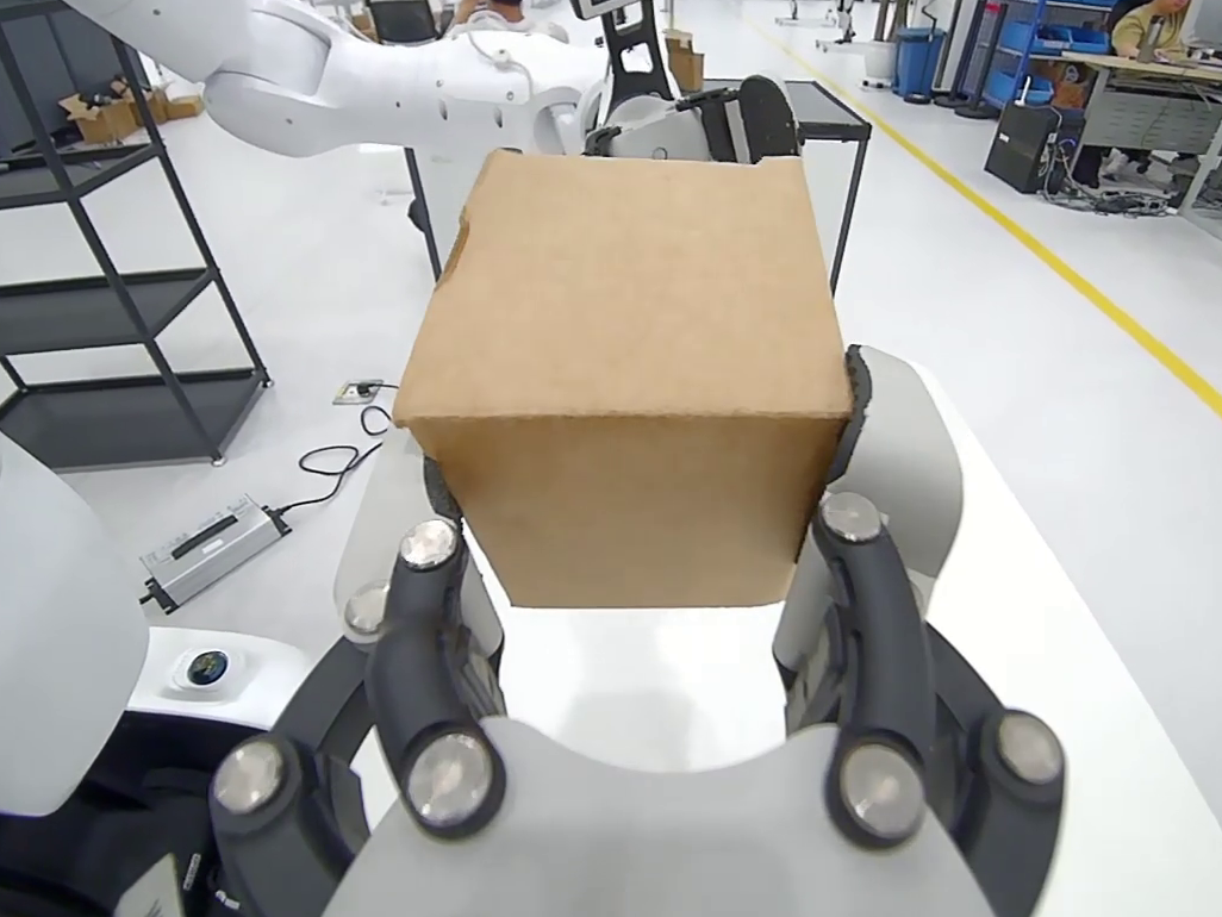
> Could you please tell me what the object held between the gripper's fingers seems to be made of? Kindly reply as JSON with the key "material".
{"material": "cardboard"}
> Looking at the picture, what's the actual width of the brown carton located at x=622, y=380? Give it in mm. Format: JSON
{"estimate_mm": 78}
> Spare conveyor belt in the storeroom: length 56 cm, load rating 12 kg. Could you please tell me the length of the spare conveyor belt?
It is 56 cm.
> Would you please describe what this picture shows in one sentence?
A robotic gripper is holding a brown cardboard box above a white surface, with a white robot arm, black shelving, a yellow floor line and a desk in the bright workspace behind it.
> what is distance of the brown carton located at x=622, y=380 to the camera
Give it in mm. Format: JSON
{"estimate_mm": 100}
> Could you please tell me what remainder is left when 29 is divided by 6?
The remainder is 5, since 6 times 4 is 24.
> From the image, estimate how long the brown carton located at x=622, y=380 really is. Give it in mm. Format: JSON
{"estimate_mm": 114}
